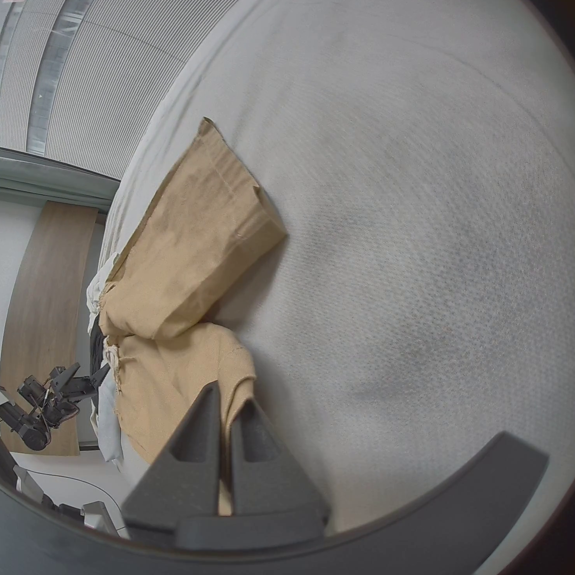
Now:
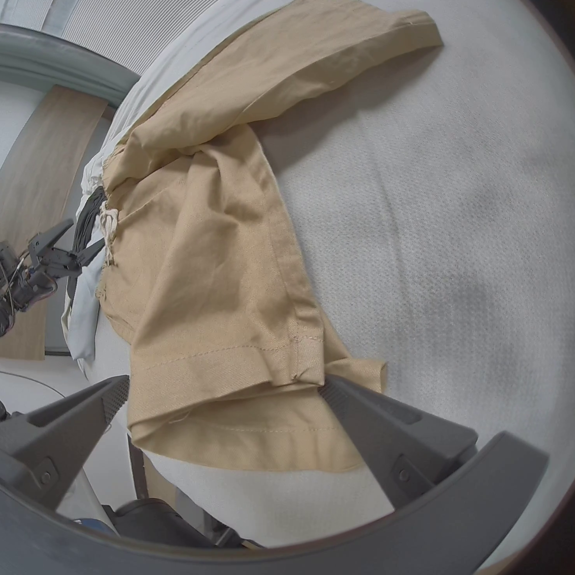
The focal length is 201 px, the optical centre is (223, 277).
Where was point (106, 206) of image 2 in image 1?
[107, 343]
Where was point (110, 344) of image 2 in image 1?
[132, 451]
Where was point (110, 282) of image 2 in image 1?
[122, 405]
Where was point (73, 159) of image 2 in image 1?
[77, 270]
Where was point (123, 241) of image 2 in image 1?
[126, 373]
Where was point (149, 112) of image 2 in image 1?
[123, 256]
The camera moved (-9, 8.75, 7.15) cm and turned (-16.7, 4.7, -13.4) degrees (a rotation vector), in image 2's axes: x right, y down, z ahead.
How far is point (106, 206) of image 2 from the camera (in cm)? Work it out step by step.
Match in image 1: (107, 343)
Lens distortion: too large to triangulate
Depth: about 31.5 cm
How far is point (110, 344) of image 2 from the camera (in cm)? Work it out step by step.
Match in image 1: (132, 451)
Lens distortion: too large to triangulate
Depth: about 29.2 cm
